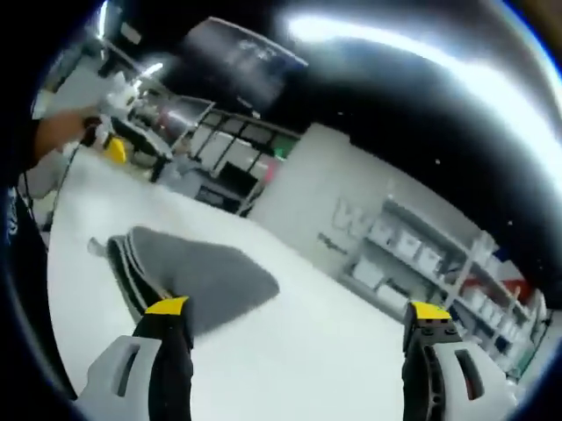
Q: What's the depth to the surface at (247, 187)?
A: 3.6 m
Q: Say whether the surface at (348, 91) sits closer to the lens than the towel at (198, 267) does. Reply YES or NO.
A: NO
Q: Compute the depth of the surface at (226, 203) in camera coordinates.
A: 2.6 m
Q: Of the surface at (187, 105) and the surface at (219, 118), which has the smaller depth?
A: The surface at (187, 105)
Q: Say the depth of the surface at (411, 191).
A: 2.6 m
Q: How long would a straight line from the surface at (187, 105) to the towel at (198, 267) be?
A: 0.7 m
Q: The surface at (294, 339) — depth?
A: 0.3 m
